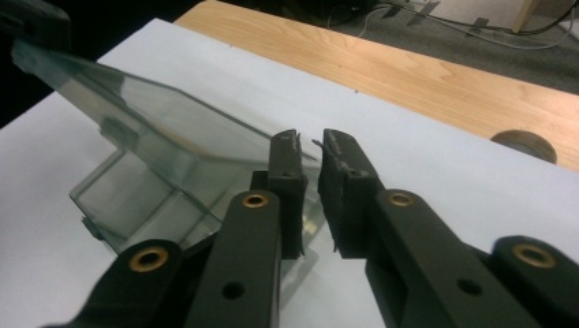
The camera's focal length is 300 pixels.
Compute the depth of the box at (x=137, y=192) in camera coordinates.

~25.7 cm.

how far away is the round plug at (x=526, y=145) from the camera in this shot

~25.6 cm.

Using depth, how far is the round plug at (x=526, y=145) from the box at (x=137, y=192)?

~34.0 cm.

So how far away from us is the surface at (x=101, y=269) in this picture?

~26.0 cm.

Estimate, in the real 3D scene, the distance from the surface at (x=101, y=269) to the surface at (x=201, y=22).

~41.7 cm.

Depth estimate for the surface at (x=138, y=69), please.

~43.0 cm.

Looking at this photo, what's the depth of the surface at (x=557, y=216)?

~20.1 cm.

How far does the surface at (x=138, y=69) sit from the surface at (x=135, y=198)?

~25.5 cm.

